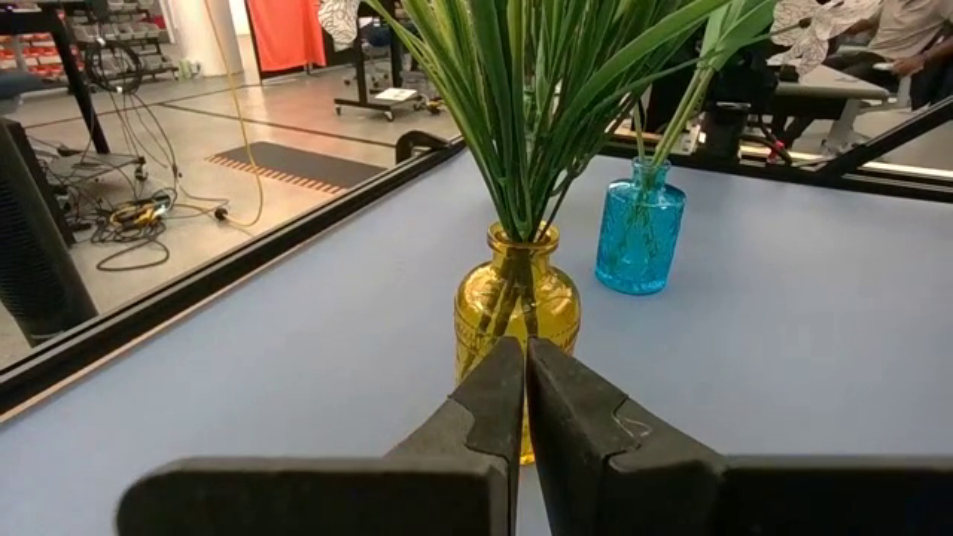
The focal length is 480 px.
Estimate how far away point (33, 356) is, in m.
0.309
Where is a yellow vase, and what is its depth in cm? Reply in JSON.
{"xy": [517, 295], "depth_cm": 21.3}
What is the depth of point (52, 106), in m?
3.125
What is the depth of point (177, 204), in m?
2.634
